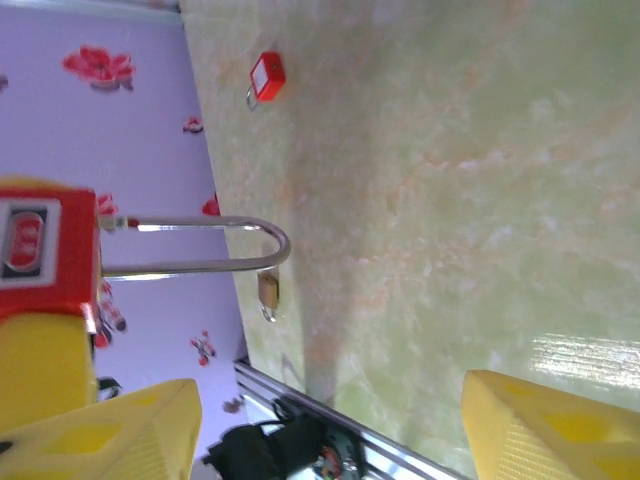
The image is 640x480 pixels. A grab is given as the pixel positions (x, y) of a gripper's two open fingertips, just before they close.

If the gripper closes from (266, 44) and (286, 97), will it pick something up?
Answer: Yes

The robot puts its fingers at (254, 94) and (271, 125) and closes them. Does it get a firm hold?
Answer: No

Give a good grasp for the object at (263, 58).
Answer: [[264, 47], [279, 108]]

